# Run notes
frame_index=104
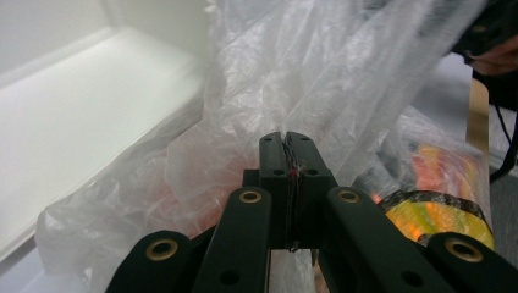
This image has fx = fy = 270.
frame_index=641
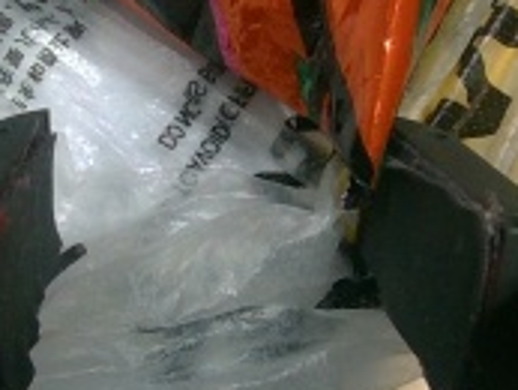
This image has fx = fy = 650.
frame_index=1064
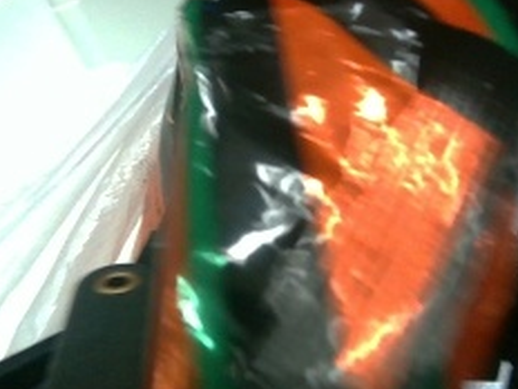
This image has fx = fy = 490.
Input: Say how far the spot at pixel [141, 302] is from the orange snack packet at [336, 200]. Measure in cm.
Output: 3.4cm
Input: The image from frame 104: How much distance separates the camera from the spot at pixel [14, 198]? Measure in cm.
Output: 19.7cm
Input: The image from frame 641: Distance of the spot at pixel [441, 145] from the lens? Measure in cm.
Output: 9.6cm
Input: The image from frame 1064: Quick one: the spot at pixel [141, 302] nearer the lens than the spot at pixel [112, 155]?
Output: yes
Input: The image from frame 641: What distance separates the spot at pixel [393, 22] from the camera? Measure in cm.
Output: 9.2cm
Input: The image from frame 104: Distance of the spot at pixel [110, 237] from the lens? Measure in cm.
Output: 18.2cm
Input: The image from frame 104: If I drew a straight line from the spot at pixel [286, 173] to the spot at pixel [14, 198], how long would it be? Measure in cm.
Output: 22.5cm
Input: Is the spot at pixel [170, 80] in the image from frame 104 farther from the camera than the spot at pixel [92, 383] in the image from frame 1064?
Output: yes
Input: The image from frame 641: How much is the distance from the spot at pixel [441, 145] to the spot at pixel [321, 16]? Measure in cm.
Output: 2.5cm
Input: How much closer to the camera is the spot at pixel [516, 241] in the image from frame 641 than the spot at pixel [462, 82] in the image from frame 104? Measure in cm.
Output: 25.0cm
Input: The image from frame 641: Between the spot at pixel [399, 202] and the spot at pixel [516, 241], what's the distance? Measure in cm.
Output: 2.1cm
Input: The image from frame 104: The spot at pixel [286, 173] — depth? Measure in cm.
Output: 8.4cm
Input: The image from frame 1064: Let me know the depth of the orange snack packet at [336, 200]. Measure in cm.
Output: 6.8cm
